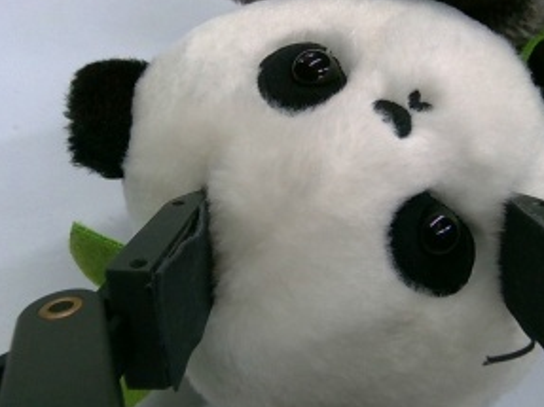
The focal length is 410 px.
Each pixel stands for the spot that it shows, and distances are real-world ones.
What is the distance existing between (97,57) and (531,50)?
19.5 centimetres

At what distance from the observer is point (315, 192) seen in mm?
94

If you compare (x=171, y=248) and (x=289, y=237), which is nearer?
(x=171, y=248)

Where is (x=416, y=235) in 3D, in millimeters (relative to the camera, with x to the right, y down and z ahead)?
(33, 7, 90)

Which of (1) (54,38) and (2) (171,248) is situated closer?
(2) (171,248)

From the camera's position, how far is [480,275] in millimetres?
84

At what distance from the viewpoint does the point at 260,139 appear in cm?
10.2

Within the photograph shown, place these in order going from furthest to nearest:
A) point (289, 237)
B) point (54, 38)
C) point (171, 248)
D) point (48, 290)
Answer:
point (54, 38) > point (48, 290) > point (289, 237) > point (171, 248)

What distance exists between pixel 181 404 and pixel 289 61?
11.1cm

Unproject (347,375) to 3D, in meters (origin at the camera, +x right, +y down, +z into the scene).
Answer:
(0.016, 0.035, 0.082)

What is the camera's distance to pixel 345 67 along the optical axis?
10.2 centimetres

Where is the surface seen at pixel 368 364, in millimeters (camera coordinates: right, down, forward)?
(20, 33, 81)

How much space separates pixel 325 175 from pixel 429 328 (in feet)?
0.131

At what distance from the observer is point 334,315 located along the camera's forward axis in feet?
0.262

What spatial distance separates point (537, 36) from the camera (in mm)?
111

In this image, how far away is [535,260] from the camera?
73 millimetres

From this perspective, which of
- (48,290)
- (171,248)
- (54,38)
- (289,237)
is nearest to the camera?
(171,248)

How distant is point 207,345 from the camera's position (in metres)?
0.091

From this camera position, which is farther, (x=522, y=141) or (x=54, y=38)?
(x=54, y=38)

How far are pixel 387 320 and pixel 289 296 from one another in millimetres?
20

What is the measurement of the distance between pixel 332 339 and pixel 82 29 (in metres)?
0.216

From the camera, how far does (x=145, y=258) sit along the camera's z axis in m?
0.068

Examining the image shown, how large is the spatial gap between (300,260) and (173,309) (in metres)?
0.033
